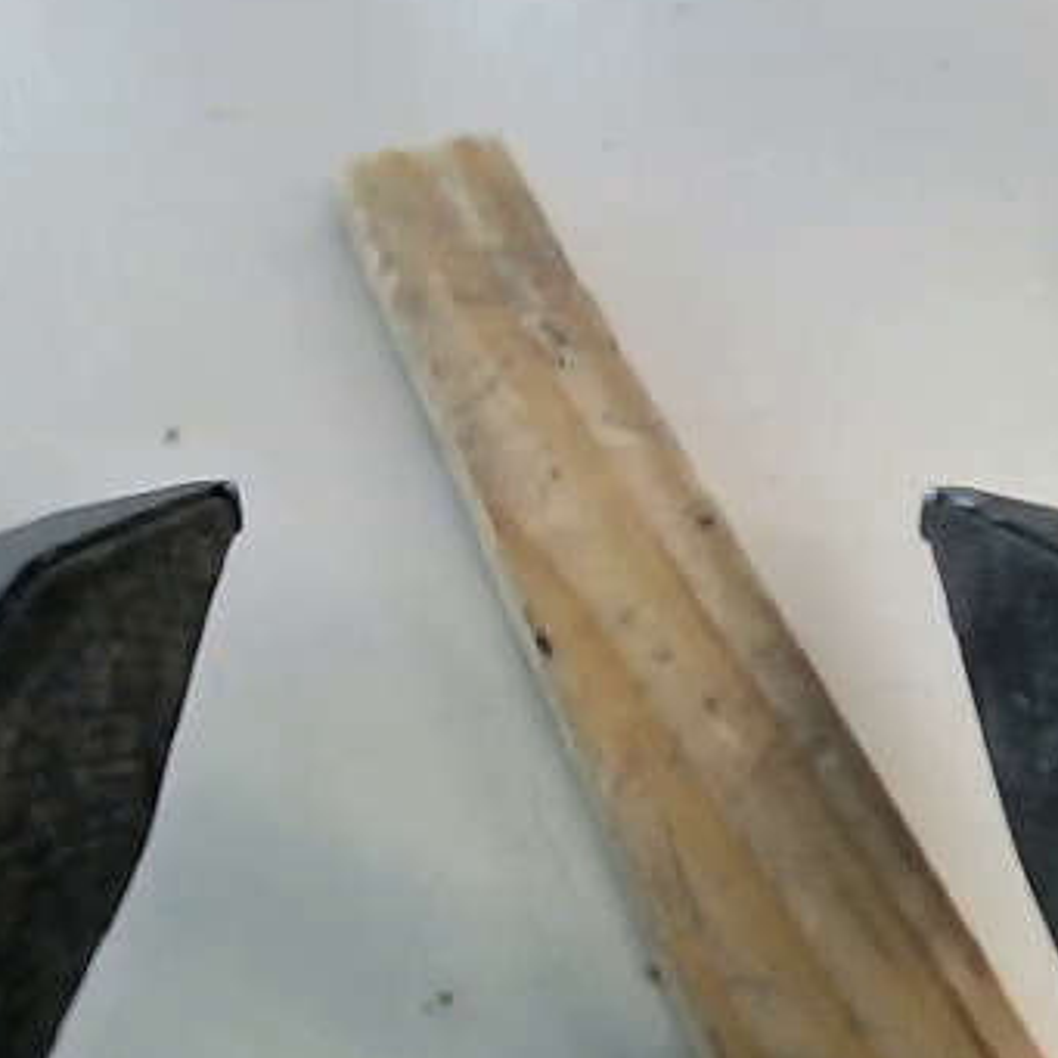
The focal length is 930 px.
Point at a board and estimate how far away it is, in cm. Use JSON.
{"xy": [814, 954], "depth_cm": 8.9}
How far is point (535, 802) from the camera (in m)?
0.105
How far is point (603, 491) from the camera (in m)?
0.114
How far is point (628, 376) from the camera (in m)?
0.124
